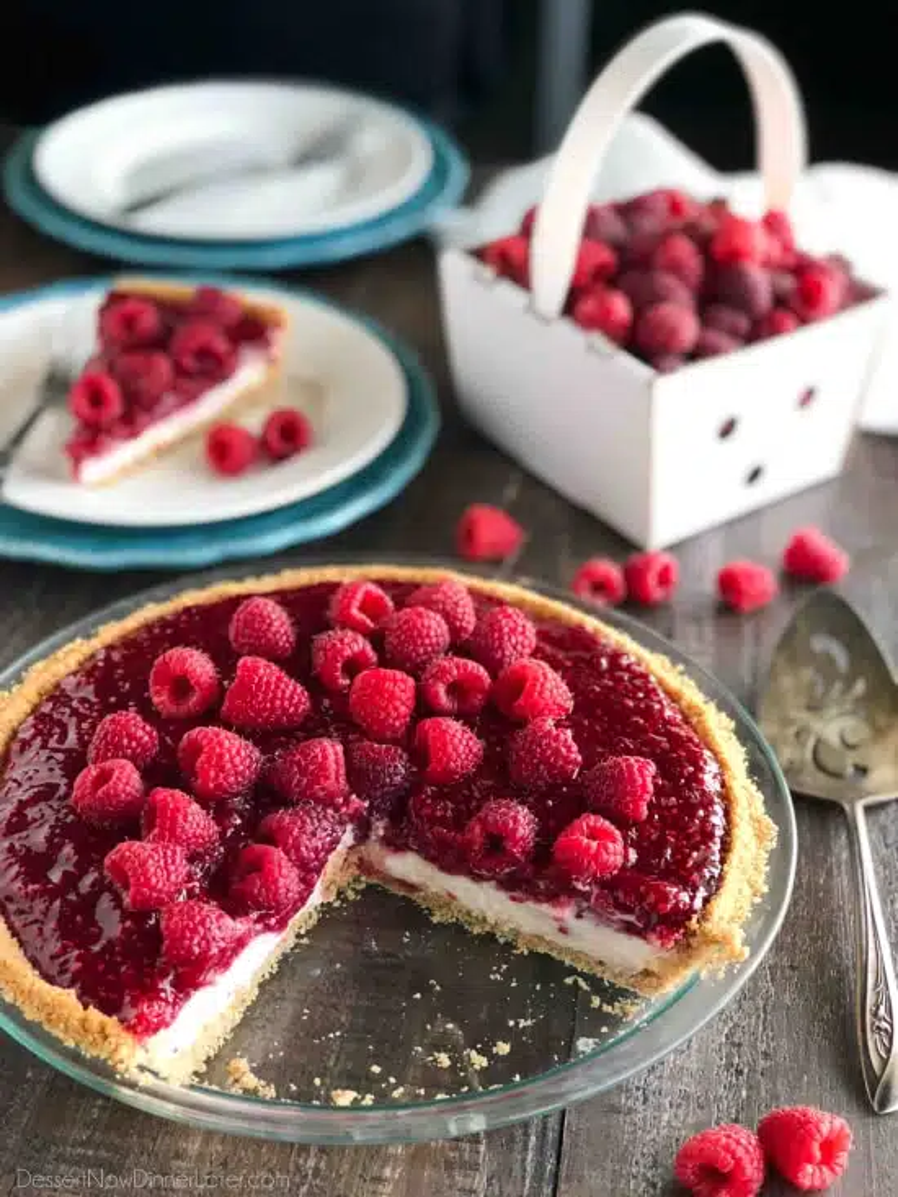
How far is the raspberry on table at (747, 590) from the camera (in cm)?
45.9
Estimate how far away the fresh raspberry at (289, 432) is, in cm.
51.1
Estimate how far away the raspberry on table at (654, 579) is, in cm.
46.2
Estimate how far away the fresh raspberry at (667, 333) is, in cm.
44.6
